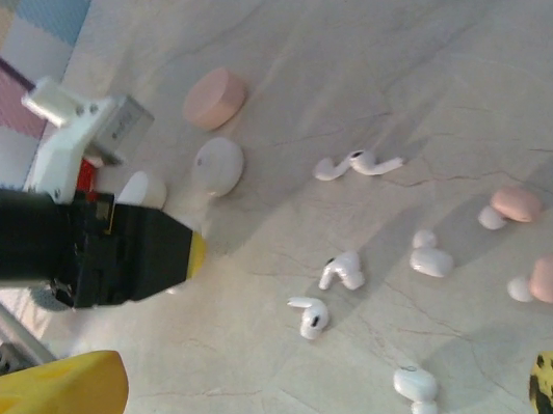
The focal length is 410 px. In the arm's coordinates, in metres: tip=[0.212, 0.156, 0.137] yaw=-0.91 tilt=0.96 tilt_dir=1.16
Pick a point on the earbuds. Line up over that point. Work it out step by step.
Earbuds: at (343, 271)
Spot straight below the gripper: (479, 367)
Error right in the picture: about -0.067 m
Error up in the picture: about 0.054 m
Picture right, in the arm's axes = (cos(yaw), sin(yaw)) = (cos(-0.91), sin(-0.91)) = (0.614, -0.790)
Picture up, in the arm's axes = (-sin(yaw), cos(yaw)) = (0.790, 0.614)
Move = error right * picture right + error up * picture up = -0.067 * (0.614, -0.790) + 0.054 * (0.790, 0.614) = (0.002, 0.086) m
Target = tip + move = (0.212, 0.156) + (0.002, 0.086) = (0.214, 0.242) m
Length of the move = sqrt(0.002^2 + 0.086^2) = 0.086 m
Lined up already (within 0.02 m)? 0.086 >= 0.02, so no
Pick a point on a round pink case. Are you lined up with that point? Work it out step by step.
Round pink case: at (214, 98)
Spot straight below the gripper: (479, 367)
Error right in the picture: about -0.178 m
Error up in the picture: about 0.211 m
Picture right, in the arm's axes = (cos(yaw), sin(yaw)) = (cos(-0.91), sin(-0.91)) = (0.614, -0.790)
Picture up, in the arm's axes = (-sin(yaw), cos(yaw)) = (0.790, 0.614)
Move = error right * picture right + error up * picture up = -0.178 * (0.614, -0.790) + 0.211 * (0.790, 0.614) = (0.057, 0.270) m
Target = tip + move = (0.212, 0.156) + (0.057, 0.270) = (0.269, 0.426) m
Length of the move = sqrt(0.057^2 + 0.270^2) = 0.276 m
Lined up (within 0.02 m)? 0.276 >= 0.02, so no
